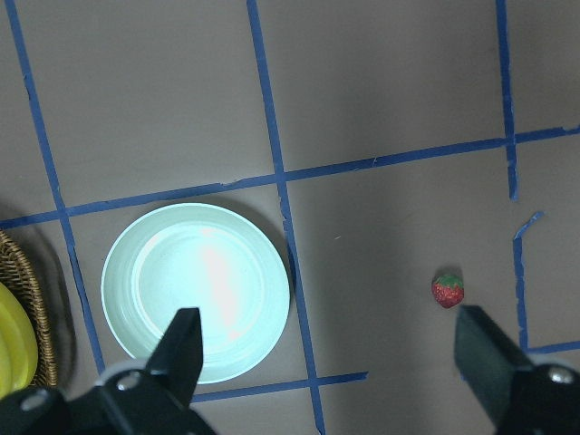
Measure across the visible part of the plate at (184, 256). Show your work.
True size ≈ 19.9 cm
Endpoints: (107, 255), (285, 324)
Size in the image = √((285 - 107)² + (324 - 255)²) = 191 px
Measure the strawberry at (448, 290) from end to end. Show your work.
True size ≈ 3.2 cm
Endpoints: (441, 275), (455, 304)
Size in the image = √((455 - 441)² + (304 - 275)²) = 32 px
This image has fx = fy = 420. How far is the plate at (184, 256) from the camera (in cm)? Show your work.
Distance from the camera = focal length · true size / size in the image = 420 · 19.9 / 191 = 43.8 cm
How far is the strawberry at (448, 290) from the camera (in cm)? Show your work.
Distance from the camera = focal length · true size / size in the image = 420 · 3.2 / 32 = 42.0 cm
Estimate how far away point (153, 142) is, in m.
0.440
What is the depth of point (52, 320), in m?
0.478
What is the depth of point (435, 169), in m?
0.439
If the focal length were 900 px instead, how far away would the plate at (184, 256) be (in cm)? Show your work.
Distance from the camera = focal length · true size / size in the image = 900 · 19.9 / 191 = 93.8 cm
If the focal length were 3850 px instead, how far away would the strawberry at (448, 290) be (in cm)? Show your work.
Distance from the camera = focal length · true size / size in the image = 3850 · 3.2 / 32 = 385.0 cm
